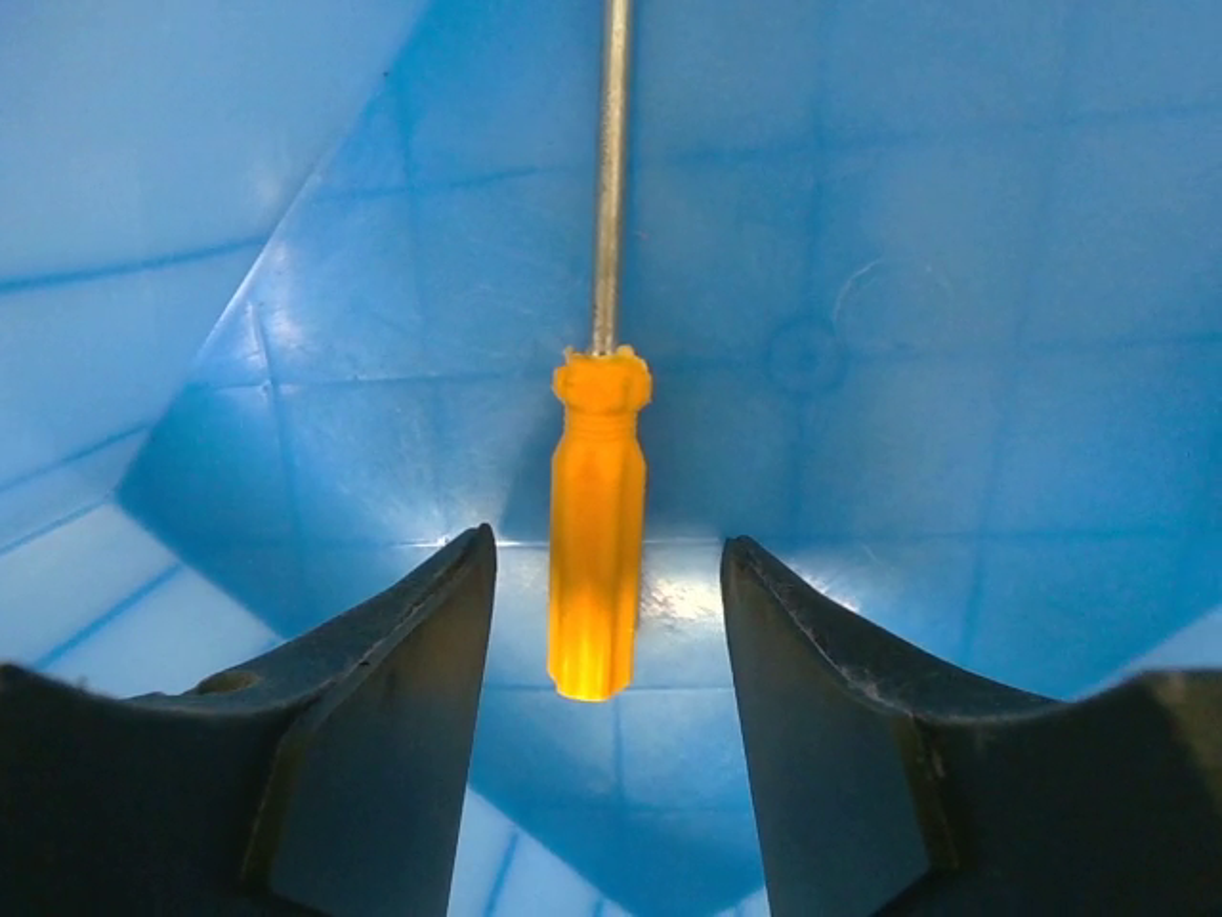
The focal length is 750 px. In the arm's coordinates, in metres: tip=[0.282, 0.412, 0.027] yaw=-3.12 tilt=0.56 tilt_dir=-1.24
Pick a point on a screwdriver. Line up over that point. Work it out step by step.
Screwdriver: at (600, 526)
Going straight down, the gripper lands at: (606, 551)
Offset right in the picture ≈ 0.002 m
Offset up in the picture ≈ 0.013 m
Picture right, in the arm's axes = (cos(yaw), sin(yaw)) = (cos(-3.12), sin(-3.12)) = (-1.000, -0.022)
Picture up, in the arm's axes = (-sin(yaw), cos(yaw)) = (0.022, -1.000)
Move = offset right · picture right + offset up · picture up = 0.002 · (-1.000, -0.022) + 0.013 · (0.022, -1.000) = (-0.002, -0.013) m
Target = tip + move = (0.282, 0.412) + (-0.002, -0.013) = (0.280, 0.399) m
Distance to move = √((-0.002)² + (-0.013)²) = 0.013 m
Lined up before the move (within 0.02 m)? 0.013 < 0.02, so yes
